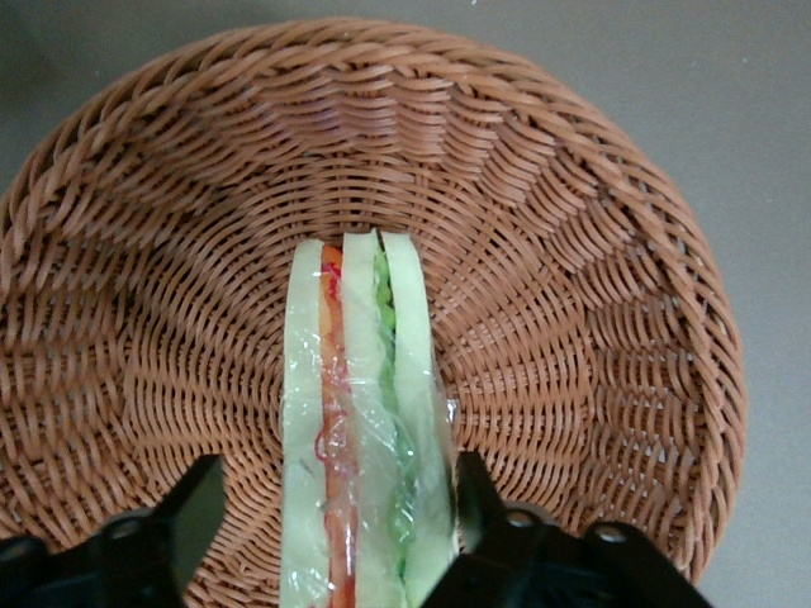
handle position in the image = Handle not found.
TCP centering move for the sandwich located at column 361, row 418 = Left: 0.002 metres, up: 0.024 metres.
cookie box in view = No.
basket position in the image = column 570, row 253
